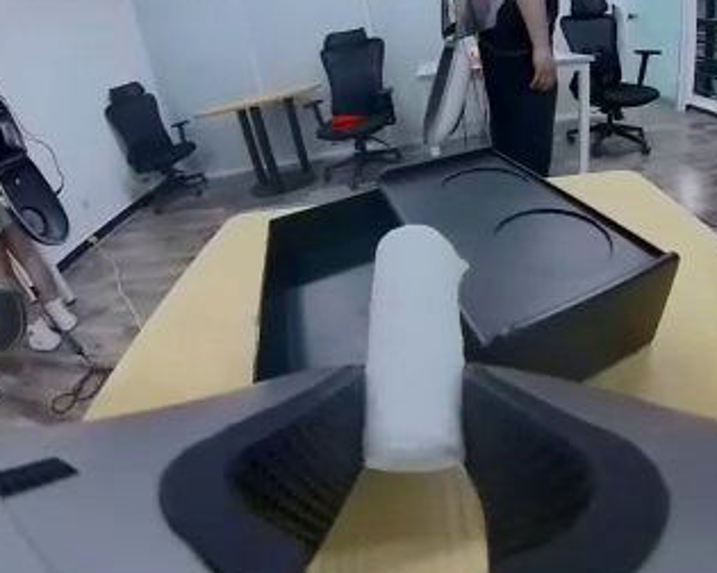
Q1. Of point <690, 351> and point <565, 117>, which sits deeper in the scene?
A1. Point <565, 117>.

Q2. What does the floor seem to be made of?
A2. Wood or wood-look planks

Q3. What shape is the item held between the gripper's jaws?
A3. It is long and roughly cylindrical, with a rounded top.

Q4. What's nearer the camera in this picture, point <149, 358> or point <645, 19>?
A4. Point <149, 358>.

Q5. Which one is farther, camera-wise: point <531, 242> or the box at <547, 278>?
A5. Point <531, 242>.

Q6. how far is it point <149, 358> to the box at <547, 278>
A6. 33.1 centimeters.

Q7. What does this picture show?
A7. A gripper holds a white object in front of a black container on a table, in a room with office chairs and people in the background.

